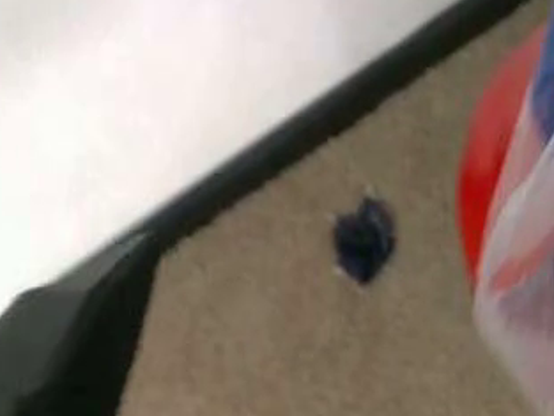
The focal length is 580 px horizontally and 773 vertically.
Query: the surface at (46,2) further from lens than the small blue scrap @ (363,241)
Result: No
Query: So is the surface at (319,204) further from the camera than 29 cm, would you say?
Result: Yes
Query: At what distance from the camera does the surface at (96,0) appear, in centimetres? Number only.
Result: 34.8
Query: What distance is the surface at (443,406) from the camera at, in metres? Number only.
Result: 0.466
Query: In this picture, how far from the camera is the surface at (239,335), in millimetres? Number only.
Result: 522
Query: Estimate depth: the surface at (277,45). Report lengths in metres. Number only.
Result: 0.445
